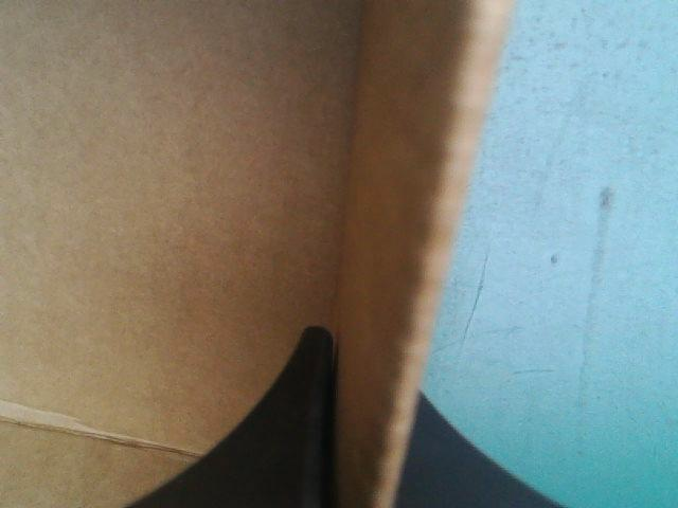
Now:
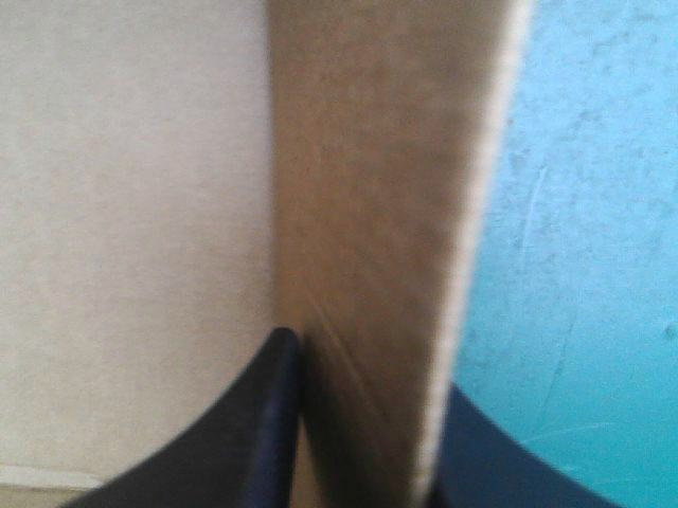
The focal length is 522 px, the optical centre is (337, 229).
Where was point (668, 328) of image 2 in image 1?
[549, 256]
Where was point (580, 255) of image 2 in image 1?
[487, 205]
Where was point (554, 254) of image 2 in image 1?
[471, 204]
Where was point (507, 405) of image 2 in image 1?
[444, 311]
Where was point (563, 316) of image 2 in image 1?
[478, 247]
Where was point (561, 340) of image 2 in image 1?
[478, 264]
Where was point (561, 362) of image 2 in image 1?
[479, 279]
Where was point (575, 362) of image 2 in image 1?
[488, 279]
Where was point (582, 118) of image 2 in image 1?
[484, 117]
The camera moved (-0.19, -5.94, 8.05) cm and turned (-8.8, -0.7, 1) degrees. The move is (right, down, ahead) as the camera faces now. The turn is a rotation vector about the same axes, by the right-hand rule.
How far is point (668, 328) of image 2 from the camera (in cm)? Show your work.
Match in image 1: (549, 256)
Lens distortion: small
With the camera's turn undone = (549, 256) rotated by (8.8, 0.7, -1) degrees = (557, 172)
Disparity in y = 172 - 328 = -156 px
Pixels from centre = 172 - 229 = -57 px
Depth = (focal length × move down - pixels from centre × move ahead) / disparity = (522 × (-5.94) - (-57) × 8.05) / (-156) = (-3100.68 - (-458.85)) / (-156) = -2641.83 / (-156) = 16.9 cm
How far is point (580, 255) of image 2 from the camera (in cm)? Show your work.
Match in image 1: (487, 205)
Lens distortion: small
With the camera's turn undone = (487, 205) rotated by (8.8, 0.7, -1) degrees = (496, 120)
Disparity in y = 120 - 255 = -135 px
Pixels from centre = 120 - 229 = -109 px
Depth = (focal length × move down - pixels from centre × move ahead) / disparity = (522 × (-5.94) - (-109) × 8.05) / (-135) = (-3100.68 - (-877.45)) / (-135) = -2223.23 / (-135) = 16.5 cm
